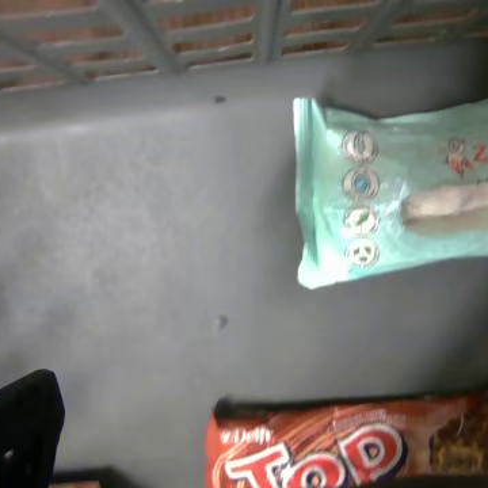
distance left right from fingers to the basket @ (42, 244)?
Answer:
108 millimeters left or so.
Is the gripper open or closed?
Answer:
This cannot be determined, as only a black part at the lower left edge is visible.
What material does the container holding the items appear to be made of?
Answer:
Grey plastic
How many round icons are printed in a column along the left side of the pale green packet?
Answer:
Four
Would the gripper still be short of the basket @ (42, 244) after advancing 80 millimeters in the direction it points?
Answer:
Yep
